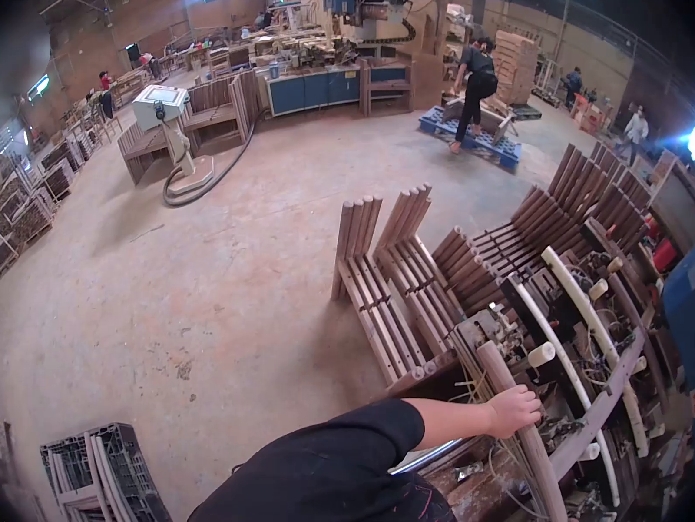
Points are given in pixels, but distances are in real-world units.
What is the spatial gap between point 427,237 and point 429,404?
1651 mm

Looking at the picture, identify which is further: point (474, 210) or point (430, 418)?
point (474, 210)

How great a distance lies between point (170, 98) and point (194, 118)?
34.63 inches

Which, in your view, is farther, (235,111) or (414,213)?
(235,111)

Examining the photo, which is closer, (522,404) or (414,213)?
(522,404)

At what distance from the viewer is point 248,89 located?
2.440 metres

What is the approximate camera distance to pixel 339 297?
1453 mm

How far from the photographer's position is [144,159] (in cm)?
218.2

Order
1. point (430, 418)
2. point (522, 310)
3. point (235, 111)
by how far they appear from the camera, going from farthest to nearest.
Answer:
1. point (235, 111)
2. point (522, 310)
3. point (430, 418)

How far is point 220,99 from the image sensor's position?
2.343 metres

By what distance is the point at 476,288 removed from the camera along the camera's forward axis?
39.73 inches

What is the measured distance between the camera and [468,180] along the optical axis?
6.730 ft

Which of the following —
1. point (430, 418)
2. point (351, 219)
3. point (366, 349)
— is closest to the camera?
point (430, 418)

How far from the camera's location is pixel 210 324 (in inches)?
54.99

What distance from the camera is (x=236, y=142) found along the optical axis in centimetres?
275.7

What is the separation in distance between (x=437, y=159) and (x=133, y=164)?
3.119 m

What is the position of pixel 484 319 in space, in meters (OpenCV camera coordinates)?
(0.382, 0.162, 0.665)

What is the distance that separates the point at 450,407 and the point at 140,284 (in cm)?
196.2

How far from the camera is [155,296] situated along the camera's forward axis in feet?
4.707

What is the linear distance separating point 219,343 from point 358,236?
981 mm

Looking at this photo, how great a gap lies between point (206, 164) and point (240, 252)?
44.62 inches

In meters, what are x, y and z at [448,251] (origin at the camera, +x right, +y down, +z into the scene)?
(0.448, -0.041, 1.134)

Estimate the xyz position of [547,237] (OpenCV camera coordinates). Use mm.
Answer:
(1042, -125, 1104)
